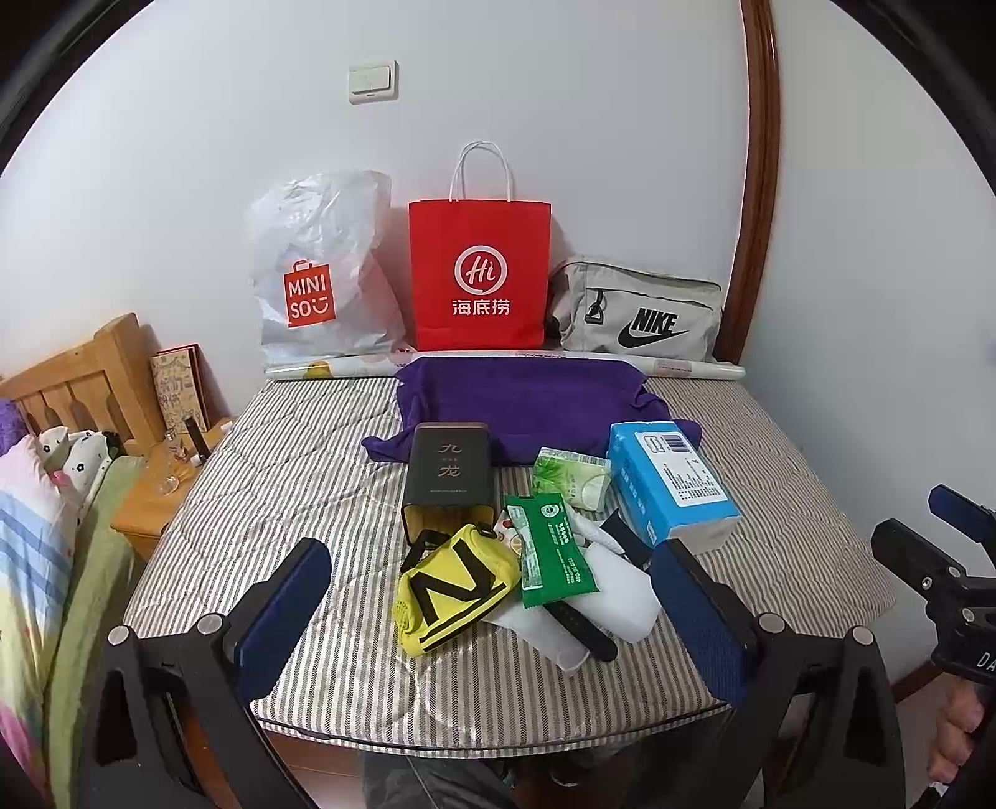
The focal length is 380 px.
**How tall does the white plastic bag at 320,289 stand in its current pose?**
Its top is 319 millimeters up.

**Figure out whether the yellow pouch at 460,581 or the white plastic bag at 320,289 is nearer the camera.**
The yellow pouch is in front.

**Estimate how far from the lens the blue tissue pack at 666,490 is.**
Close to 331 millimeters.

